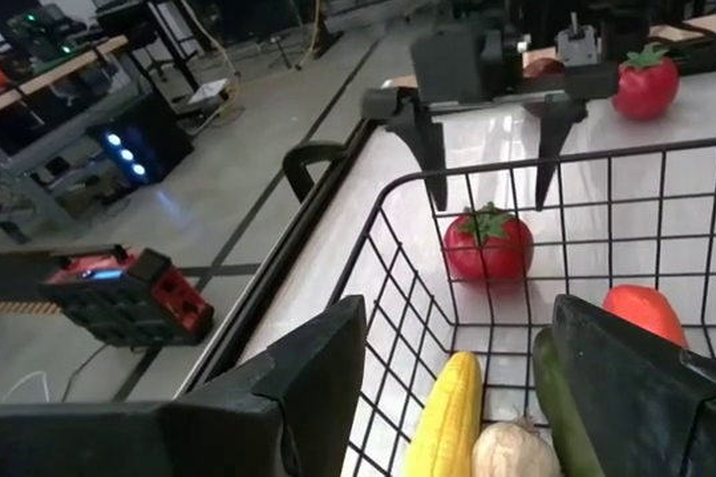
Question: How far is the cucumber located at (573, 448) from the end of the gripper fingers? Give it in m.
Answer: 0.162 m

Question: How far is the tomato located at (644, 97) from the fingertips, broken down into sideways, up-down and forward-back? Give it in m.
Answer: Right: 0.225 m / up: 0.045 m / forward: 0.378 m

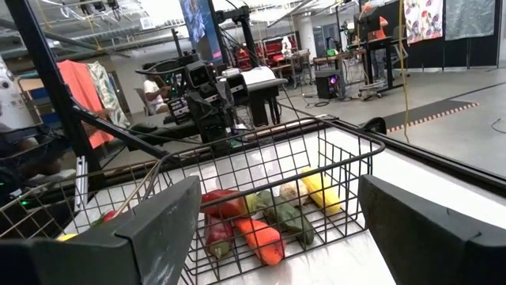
Question: How far is the carrot located at (269, 252) from the end of the gripper fingers? Give it in m.
Answer: 0.232 m

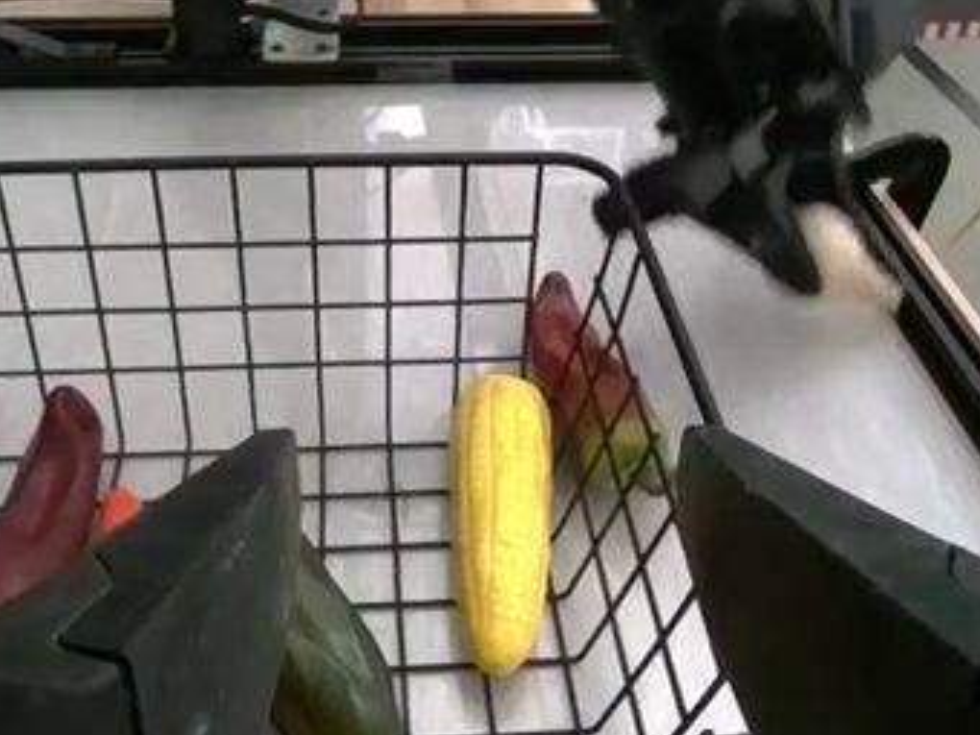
Question: How far is the dark green cucumber located at (338, 724) from the end of the gripper fingers? Give it in m.
Answer: 0.216 m

